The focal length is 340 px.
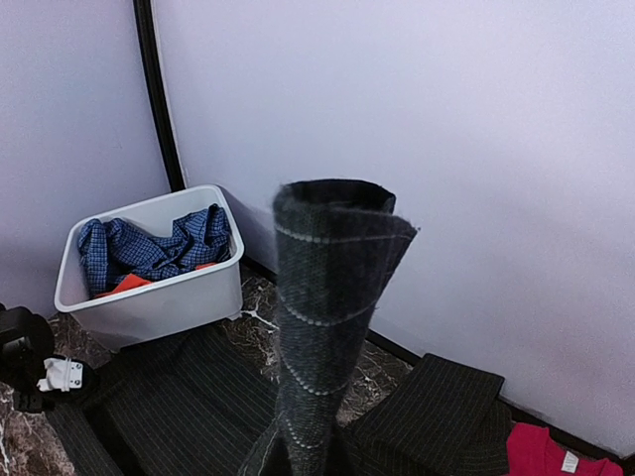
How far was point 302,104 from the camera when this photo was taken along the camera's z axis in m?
0.471

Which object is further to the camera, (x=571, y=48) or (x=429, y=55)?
(x=429, y=55)

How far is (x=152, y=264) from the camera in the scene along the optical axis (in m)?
0.621

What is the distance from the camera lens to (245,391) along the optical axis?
517 millimetres

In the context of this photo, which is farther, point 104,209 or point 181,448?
point 104,209

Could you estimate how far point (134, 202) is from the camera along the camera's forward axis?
78.6 cm

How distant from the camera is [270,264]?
0.757m

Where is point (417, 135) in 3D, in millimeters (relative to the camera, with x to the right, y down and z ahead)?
(131, -124, 382)

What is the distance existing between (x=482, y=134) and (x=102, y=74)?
2.378ft

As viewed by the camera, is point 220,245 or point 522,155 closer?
point 522,155

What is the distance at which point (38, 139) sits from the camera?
0.525 metres

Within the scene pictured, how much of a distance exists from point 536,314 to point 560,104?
0.899ft

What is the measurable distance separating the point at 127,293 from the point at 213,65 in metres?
0.418

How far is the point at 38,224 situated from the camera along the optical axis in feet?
1.932

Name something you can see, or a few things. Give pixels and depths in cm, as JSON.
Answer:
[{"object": "red cloth", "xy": [544, 451], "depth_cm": 36.0}, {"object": "blue checked garment", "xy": [159, 247], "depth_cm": 66.9}]

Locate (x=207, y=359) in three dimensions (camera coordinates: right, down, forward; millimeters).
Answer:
(-179, 215, 562)

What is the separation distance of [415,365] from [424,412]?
92mm

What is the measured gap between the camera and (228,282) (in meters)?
0.556
